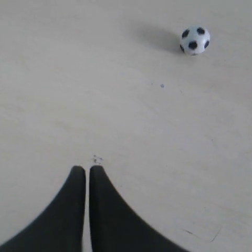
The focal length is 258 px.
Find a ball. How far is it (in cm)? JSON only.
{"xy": [195, 40], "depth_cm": 32.7}
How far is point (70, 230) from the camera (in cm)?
6.8
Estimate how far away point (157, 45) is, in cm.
36.1
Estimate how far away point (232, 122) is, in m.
0.309
